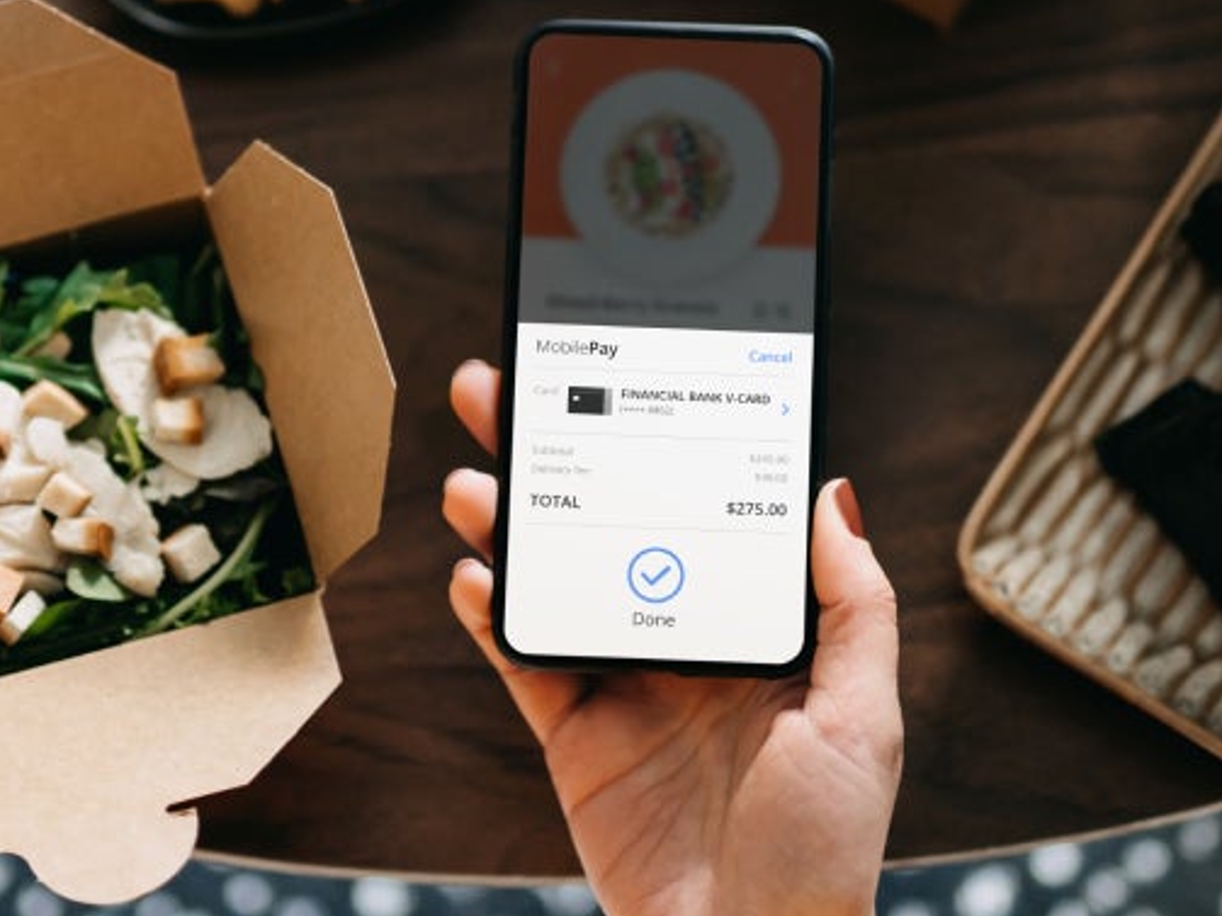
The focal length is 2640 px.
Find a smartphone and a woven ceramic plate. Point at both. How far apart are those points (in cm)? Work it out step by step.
Smartphone: at (662, 348), depth ≈ 66.0 cm
Woven ceramic plate: at (1191, 329), depth ≈ 71.5 cm
Gap in the image plane ≈ 14.4 cm
Depth gap = 71.5 − 66.0 = 5.5 cm
Distance = √(gap in the image plane² + depth gap²) = √(14.4² + 5.5²) = 15.4 cm
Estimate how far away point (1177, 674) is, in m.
0.679
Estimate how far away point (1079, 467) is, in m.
0.701
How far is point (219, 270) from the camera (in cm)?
69.9
